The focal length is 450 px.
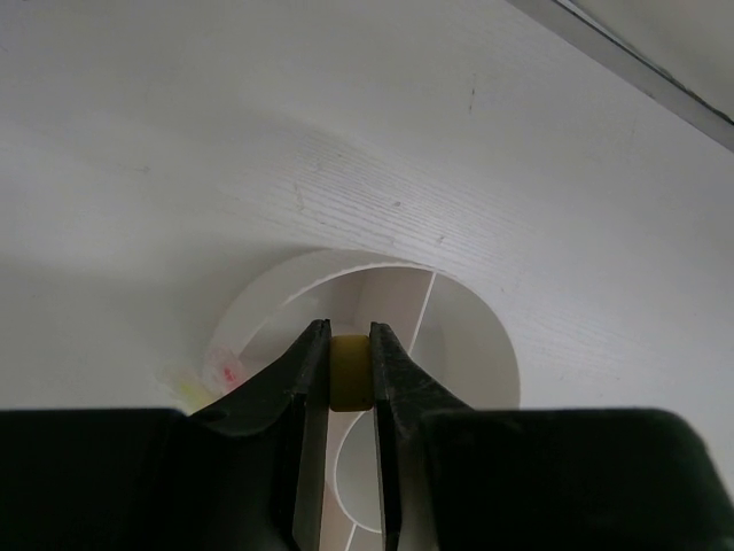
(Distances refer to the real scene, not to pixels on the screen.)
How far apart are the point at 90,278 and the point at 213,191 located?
0.077 meters

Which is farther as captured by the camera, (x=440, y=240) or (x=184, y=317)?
(x=440, y=240)

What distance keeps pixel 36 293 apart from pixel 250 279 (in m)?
0.104

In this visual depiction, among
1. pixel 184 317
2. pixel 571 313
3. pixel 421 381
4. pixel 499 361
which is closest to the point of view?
pixel 421 381

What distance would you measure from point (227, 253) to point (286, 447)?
19.5cm

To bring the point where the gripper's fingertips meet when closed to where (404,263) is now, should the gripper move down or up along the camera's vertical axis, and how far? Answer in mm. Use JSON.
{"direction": "up", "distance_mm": 24}

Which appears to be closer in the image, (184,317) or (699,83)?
(184,317)

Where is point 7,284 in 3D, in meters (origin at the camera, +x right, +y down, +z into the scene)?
(-0.175, 0.001, 0.214)

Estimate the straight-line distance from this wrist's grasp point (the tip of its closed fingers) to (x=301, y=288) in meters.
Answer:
0.037

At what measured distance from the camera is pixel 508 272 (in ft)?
1.058

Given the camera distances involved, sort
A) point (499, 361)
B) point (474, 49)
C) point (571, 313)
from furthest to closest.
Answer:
point (571, 313)
point (474, 49)
point (499, 361)

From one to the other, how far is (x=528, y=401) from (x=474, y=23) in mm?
272

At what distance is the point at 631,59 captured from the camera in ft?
1.118

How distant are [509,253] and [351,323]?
0.130m

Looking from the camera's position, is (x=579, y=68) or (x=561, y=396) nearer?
(x=579, y=68)

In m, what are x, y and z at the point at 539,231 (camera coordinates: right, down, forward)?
(0.124, -0.037, 0.327)

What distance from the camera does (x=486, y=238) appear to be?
311 millimetres

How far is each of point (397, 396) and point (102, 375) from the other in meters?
0.213

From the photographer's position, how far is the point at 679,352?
0.408 meters

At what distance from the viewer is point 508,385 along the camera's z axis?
0.731ft

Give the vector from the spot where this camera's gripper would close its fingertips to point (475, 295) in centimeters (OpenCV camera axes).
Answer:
(5.3, -1.0, 5.2)

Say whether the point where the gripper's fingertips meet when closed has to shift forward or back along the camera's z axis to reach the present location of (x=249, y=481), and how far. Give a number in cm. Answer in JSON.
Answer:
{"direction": "back", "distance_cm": 9.5}

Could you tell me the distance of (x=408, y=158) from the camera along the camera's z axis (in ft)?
0.918

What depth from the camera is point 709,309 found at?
1.359 ft

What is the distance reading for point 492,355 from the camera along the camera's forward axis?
226 millimetres

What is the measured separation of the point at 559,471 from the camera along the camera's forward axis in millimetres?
32

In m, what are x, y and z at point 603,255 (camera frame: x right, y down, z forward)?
(0.185, -0.021, 0.354)
